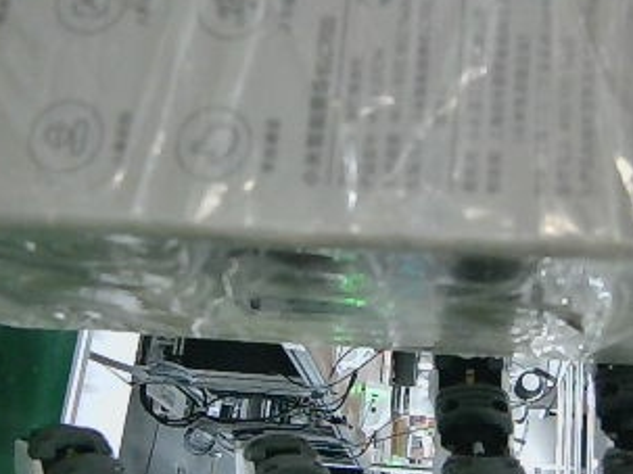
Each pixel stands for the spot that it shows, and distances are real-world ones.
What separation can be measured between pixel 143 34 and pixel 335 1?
0.027m

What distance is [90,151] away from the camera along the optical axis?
0.134 metres

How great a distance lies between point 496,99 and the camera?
0.426 ft

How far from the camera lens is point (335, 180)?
0.130 m

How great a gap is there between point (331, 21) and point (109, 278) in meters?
0.057

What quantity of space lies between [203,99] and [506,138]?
0.137 feet

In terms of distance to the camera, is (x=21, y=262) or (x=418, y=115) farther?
(x=21, y=262)

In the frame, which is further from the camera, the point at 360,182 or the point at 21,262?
the point at 21,262

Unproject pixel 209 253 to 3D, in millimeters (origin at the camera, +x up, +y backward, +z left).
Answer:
(-2, -138, 15)

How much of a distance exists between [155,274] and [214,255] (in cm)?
1.9

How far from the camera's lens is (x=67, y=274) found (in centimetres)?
16.0

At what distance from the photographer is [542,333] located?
0.558ft

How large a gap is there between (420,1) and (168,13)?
1.40 inches

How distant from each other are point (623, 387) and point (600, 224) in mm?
74

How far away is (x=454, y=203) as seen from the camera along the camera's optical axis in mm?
127

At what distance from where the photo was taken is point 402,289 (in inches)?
5.90

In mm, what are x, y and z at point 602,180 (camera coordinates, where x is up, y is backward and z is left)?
(7, -126, -38)

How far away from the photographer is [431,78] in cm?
13.1

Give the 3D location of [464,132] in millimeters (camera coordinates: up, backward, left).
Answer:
(14, -129, -20)

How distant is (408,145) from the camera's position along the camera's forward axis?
5.11 inches
